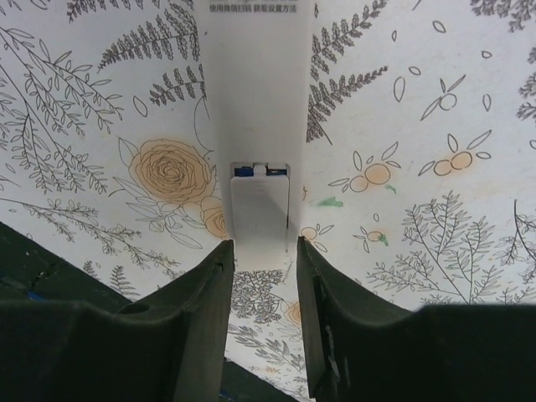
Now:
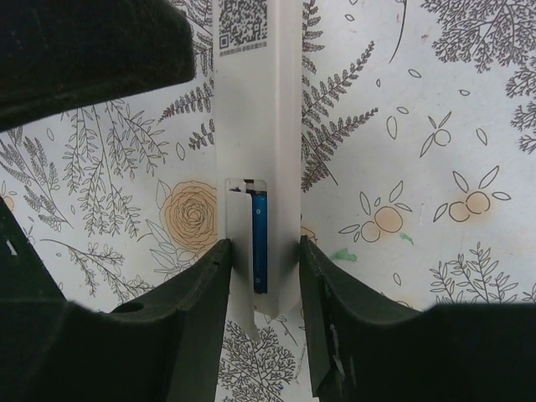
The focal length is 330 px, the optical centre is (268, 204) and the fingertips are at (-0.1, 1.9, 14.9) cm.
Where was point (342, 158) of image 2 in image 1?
[340, 119]
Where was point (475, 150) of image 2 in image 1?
[475, 115]
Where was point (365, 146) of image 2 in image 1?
[366, 107]
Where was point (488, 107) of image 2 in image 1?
[504, 72]
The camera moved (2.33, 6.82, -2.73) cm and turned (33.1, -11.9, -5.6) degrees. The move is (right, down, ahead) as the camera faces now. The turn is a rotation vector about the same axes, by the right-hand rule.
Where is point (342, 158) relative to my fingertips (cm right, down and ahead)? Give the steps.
Match in image 1: (340, 119)
Lens distortion: small
With the camera's turn undone = (340, 119) rotated by (-33.1, 11.9, 5.6) degrees = (420, 329)
Disparity in y = 329 - 158 = 171 px
Pixels from centre = 329 - 204 = 125 px
Depth = (focal length * move down - pixels from centre * move ahead) / disparity = (330 * 6.82 - 125 * (-2.73)) / 171 = (2250.6 - (-341.25)) / 171 = 2591.85 / 171 = 15.2 cm
Right of the camera = (x - centre x) * depth / focal length = (342 - 268) * 15.2 / 330 = 3.4 cm
Down from the camera = (y - centre y) * depth / focal length = (158 - 204) * 15.2 / 330 = -2.1 cm
From the fingertips = (right, down, depth) - fingertips = (3.4, -2.1, 15.2) - (-0.1, 1.9, 14.9) = (3.5, -4.0, 0.3) cm
If I closed now, would that point be between the fingertips? no
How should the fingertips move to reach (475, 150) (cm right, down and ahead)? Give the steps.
Match in image 1: (475, 115)
Lens distortion: small
With the camera's turn undone = (475, 115) rotated by (-33.1, 11.9, 5.6) degrees = (597, 343)
Disparity in y = 343 - 150 = 193 px
Pixels from centre = 343 - 204 = 139 px
Depth = (focal length * move down - pixels from centre * move ahead) / disparity = (330 * 6.82 - 139 * (-2.73)) / 193 = (2250.6 - (-379.47)) / 193 = 2630.07 / 193 = 13.6 cm
Right of the camera = (x - centre x) * depth / focal length = (475 - 268) * 13.6 / 330 = 8.5 cm
Down from the camera = (y - centre y) * depth / focal length = (150 - 204) * 13.6 / 330 = -2.2 cm
From the fingertips = (right, down, depth) - fingertips = (8.5, -2.2, 13.6) - (-0.1, 1.9, 14.9) = (8.6, -4.1, -1.3) cm
If I closed now, would that point be between the fingertips? no
